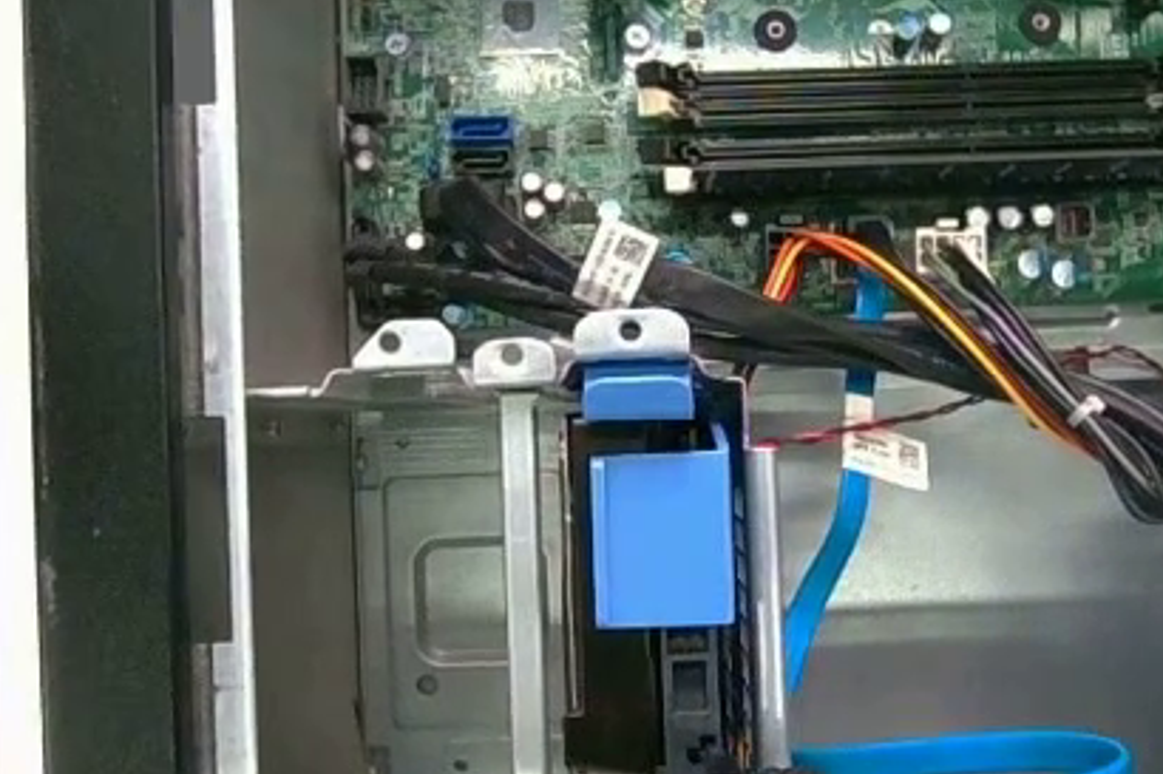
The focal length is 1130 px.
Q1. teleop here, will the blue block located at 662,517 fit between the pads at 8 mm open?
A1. no

